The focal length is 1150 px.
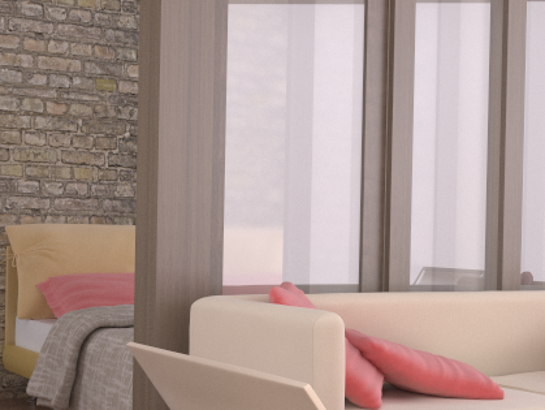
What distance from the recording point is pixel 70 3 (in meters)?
6.86

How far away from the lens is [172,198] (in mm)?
4052

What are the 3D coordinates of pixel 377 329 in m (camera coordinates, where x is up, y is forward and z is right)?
(-0.45, 4.16, 0.38)

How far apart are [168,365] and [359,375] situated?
1.54 m

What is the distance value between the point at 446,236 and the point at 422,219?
0.14 m

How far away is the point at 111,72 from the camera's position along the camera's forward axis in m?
6.97

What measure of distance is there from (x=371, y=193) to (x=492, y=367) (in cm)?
83

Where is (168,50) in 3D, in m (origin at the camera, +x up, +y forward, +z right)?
(0.53, 4.05, -0.35)

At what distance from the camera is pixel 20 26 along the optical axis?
22.1 feet

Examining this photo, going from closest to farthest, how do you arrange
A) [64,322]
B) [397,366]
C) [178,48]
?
[397,366], [178,48], [64,322]

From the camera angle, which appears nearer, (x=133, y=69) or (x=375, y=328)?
(x=375, y=328)

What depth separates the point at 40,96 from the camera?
22.2 ft

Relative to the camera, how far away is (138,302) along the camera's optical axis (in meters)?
4.16

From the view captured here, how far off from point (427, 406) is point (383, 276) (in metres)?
1.10

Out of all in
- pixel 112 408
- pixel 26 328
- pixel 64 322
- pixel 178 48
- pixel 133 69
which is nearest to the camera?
pixel 178 48

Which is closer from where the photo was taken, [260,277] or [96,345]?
[260,277]

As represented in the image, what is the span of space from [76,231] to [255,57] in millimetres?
2651

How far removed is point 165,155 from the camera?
13.3 ft

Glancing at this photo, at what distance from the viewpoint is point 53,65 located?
682 centimetres

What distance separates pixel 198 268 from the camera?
409 cm

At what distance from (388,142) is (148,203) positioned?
104 cm

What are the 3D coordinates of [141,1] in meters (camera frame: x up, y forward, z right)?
(0.72, 4.21, -0.46)

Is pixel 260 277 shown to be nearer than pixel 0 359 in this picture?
Yes
